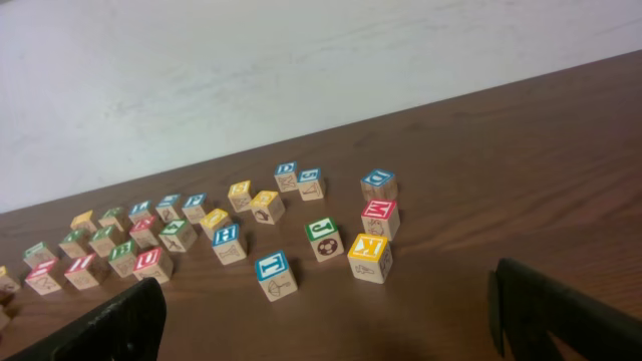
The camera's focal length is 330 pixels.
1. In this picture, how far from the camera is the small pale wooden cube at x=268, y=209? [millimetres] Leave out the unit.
405
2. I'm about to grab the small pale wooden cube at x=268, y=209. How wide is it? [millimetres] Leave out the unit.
41
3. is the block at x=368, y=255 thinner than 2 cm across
no
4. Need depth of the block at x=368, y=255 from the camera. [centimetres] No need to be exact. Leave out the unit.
29
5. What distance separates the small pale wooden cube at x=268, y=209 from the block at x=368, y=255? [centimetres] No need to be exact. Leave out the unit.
16
